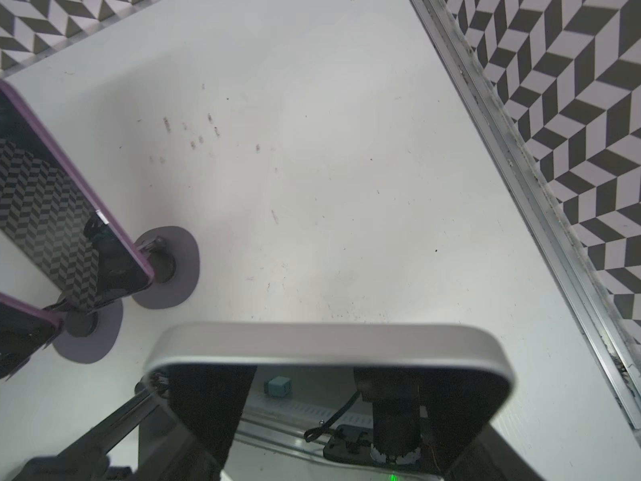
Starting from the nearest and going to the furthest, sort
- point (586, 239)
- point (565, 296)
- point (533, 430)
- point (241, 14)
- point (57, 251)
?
point (57, 251), point (533, 430), point (565, 296), point (586, 239), point (241, 14)

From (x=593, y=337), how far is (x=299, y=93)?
37.7 centimetres

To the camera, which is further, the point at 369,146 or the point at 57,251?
the point at 369,146

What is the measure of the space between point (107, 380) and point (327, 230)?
269 millimetres

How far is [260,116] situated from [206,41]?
4.86 inches

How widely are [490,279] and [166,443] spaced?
0.897 ft

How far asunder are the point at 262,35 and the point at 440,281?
1.100 feet

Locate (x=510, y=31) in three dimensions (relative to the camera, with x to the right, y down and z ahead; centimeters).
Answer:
(18.9, -19.7, 27.5)

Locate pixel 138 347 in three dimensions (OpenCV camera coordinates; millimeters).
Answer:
(-189, 105, 273)

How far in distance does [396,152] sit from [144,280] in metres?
0.261

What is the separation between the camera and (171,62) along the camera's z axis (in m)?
0.340

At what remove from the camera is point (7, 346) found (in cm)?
20.9

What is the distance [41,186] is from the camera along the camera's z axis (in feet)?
0.582

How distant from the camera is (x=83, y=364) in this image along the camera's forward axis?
27.6 centimetres

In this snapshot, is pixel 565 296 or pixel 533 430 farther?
pixel 565 296

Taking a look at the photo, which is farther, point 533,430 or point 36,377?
point 36,377

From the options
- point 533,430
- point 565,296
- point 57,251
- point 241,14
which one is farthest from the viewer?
point 241,14

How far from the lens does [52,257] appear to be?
19.7 cm

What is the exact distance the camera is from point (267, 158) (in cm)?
30.0

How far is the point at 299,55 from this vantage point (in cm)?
32.2

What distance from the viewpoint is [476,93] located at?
31.7 cm

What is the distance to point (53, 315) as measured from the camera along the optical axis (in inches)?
8.93

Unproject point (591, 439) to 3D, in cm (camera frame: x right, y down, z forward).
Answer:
(23.4, 16.1, 21.9)
